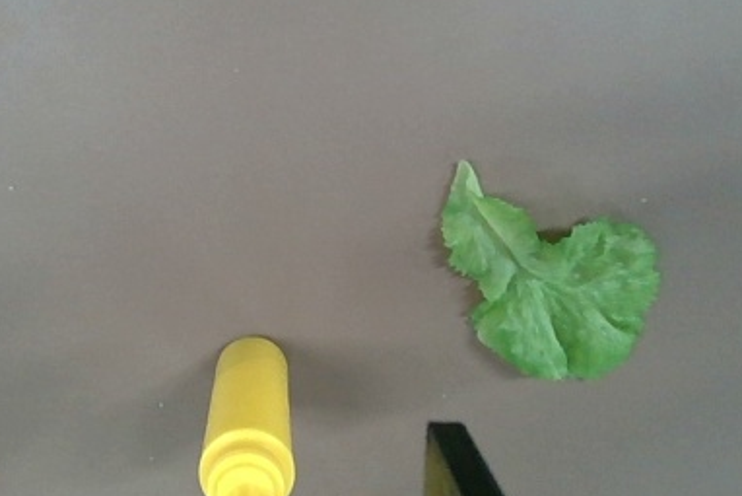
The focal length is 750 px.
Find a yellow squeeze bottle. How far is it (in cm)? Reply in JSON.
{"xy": [245, 458], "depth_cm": 36.2}
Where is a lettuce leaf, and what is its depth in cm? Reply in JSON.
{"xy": [560, 316], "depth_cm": 49.1}
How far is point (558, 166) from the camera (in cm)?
48.7
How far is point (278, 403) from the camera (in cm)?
41.9
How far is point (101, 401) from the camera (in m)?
0.51
